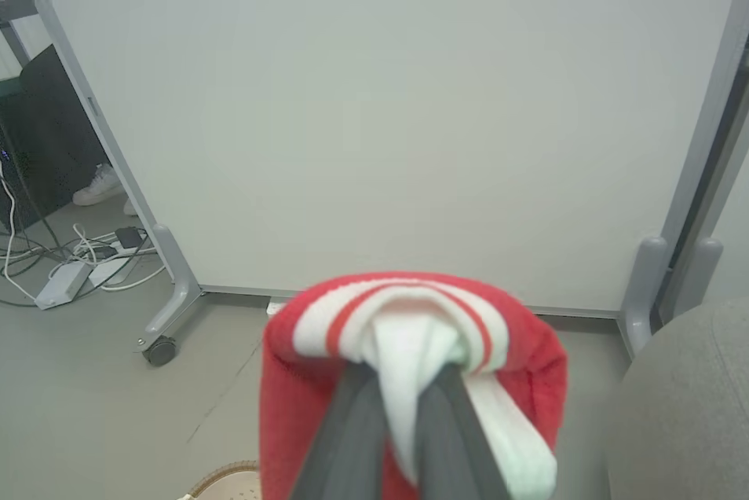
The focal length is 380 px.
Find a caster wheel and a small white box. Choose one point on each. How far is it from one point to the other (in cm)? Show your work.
Caster wheel: pixel (160, 352), depth: about 81.1 cm
Small white box: pixel (59, 292), depth: about 104.1 cm
Offset in the image plane: about 45.7 cm
Depth offset = 104.1 - 81.1 = 23.0 cm
Straight-line distance = sqrt(offset in the image plane^2 + depth offset^2) = sqrt(45.7^2 + 23.0^2) = 51.2 cm
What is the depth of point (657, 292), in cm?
67.5
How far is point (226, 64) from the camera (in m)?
0.58
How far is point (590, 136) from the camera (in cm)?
53.4
